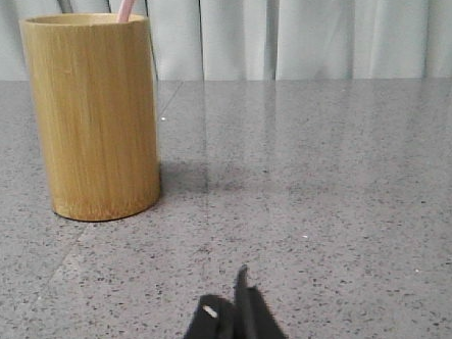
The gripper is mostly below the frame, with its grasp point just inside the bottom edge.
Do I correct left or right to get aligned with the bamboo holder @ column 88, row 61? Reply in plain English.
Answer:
The side of the gripper that the bamboo holder @ column 88, row 61 is on is the left.
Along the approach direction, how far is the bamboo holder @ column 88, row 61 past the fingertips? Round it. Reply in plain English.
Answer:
Along the tool axis, the bamboo holder @ column 88, row 61 sits beyond the tool tip by 0.22 m.
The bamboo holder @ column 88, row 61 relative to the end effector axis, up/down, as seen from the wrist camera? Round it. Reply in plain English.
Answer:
In the wrist camera image, the vertical offset of the bamboo holder @ column 88, row 61 from the gripper's pointing line is 0.04 m up.
